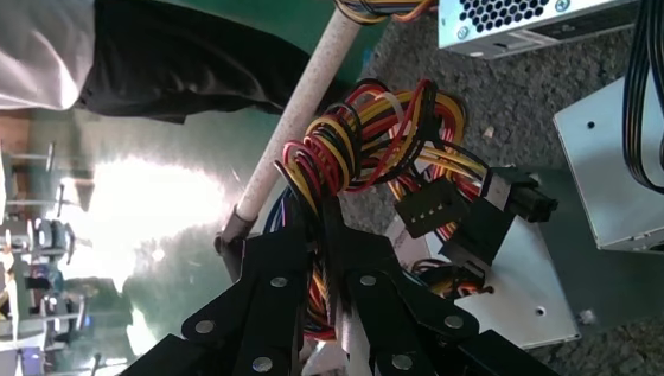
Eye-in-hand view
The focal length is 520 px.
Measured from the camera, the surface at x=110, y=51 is 88.2 centimetres away.
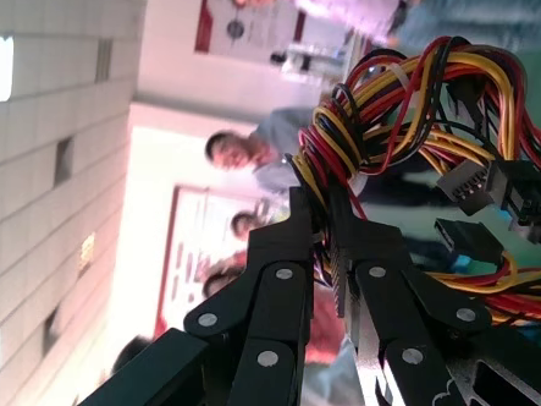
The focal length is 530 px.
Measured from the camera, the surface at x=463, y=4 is 210.1 centimetres away.
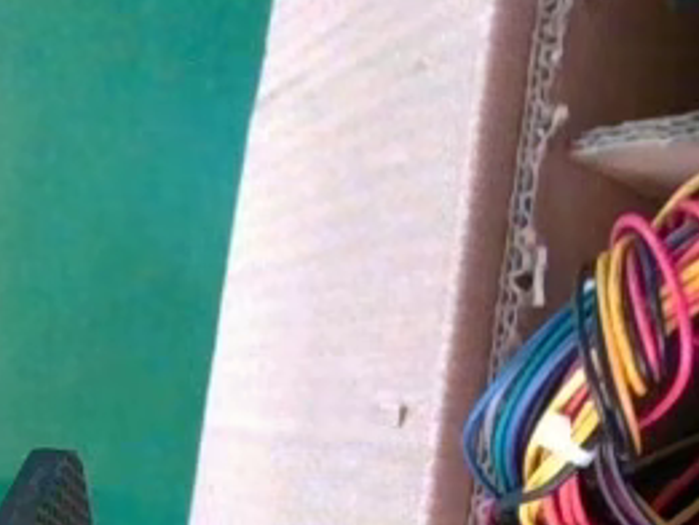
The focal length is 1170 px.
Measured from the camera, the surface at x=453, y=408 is 22.5 centimetres away.
